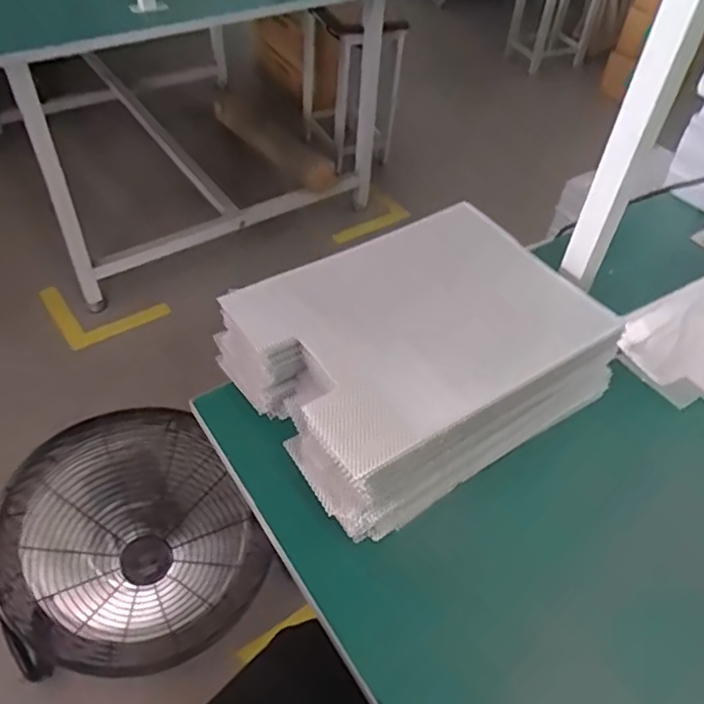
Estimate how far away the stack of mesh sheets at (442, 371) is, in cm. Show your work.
Edge pixels: (323, 506), (614, 313)
True span ≈ 36.6 cm
Span in the image = √((614 − 323)² + (506 − 313)²) = 349 px
Focal length ≈ 630 px
Distance = focal length × true span ÷ span in the image = 630 × 36.6 ÷ 349 = 66.1 cm
